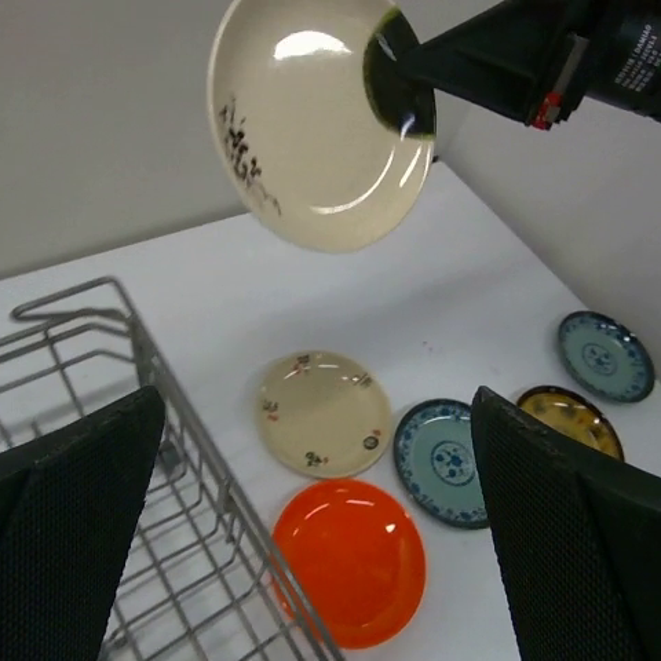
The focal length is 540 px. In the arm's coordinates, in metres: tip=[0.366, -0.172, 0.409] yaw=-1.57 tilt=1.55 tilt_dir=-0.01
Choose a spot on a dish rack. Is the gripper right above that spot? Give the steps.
Dish rack: pixel (207, 579)
Going straight down, the gripper lands at: (208, 636)
Offset right in the picture ≈ -0.008 m
Offset up in the picture ≈ 0.045 m
Picture right, in the arm's axes = (cos(yaw), sin(yaw)) = (cos(-1.57), sin(-1.57)) = (0.001, -1.000)
Picture up, in the arm's axes = (-sin(yaw), cos(yaw)) = (1.000, 0.001)
Move = offset right × picture right + offset up × picture up = -0.008 × (0.001, -1.000) + 0.045 × (1.000, 0.001) = (0.045, 0.008) m
Goal = tip + move = (0.366, -0.172) + (0.045, 0.008) = (0.411, -0.164) m
Distance to move = √(0.045² + 0.008²) = 0.046 m
Lined up (within 0.02 m)? 0.046 ≥ 0.02, so no
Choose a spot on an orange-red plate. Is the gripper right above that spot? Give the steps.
Orange-red plate: pixel (349, 540)
Going straight down, the gripper lands at: (208, 636)
Offset right in the picture ≈ 0.122 m
Offset up in the picture ≈ 0.088 m
Picture right, in the arm's axes = (cos(yaw), sin(yaw)) = (cos(-1.57), sin(-1.57)) = (0.001, -1.000)
Picture up, in the arm's axes = (-sin(yaw), cos(yaw)) = (1.000, 0.001)
Move = offset right × picture right + offset up × picture up = 0.122 × (0.001, -1.000) + 0.088 × (1.000, 0.001) = (0.088, -0.122) m
Goal = tip + move = (0.366, -0.172) + (0.088, -0.122) = (0.454, -0.294) m
Distance to move = √(0.088² + (-0.122)²) = 0.150 m
Lined up (within 0.02 m)? 0.150 ≥ 0.02, so no
